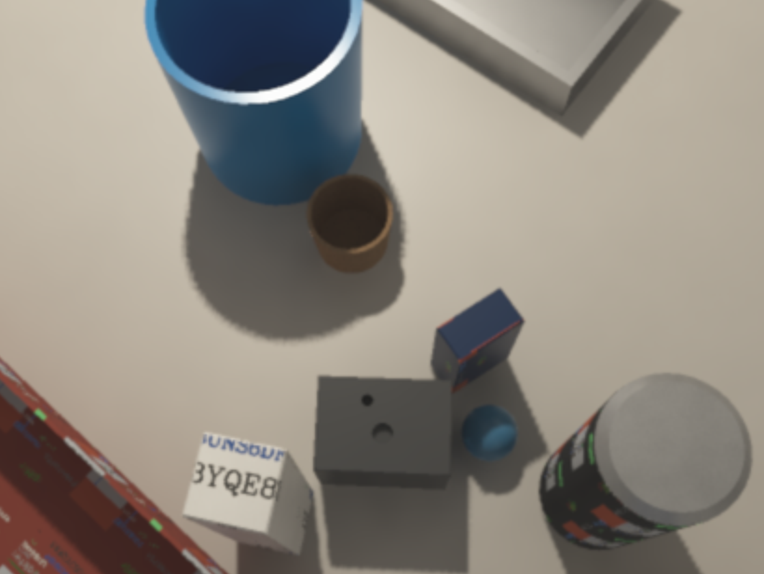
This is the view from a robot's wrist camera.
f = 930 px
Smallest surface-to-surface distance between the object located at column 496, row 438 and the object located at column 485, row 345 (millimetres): 14
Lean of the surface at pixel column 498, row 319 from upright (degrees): 90
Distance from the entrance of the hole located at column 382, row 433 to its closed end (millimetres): 4
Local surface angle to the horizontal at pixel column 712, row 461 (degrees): 0
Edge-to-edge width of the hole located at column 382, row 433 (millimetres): 9
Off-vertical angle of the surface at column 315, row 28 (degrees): 2
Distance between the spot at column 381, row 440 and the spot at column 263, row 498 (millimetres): 96
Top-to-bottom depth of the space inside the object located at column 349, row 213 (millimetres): 32
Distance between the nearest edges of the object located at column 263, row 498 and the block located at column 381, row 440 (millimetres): 5
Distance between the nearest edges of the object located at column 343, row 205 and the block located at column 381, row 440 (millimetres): 64
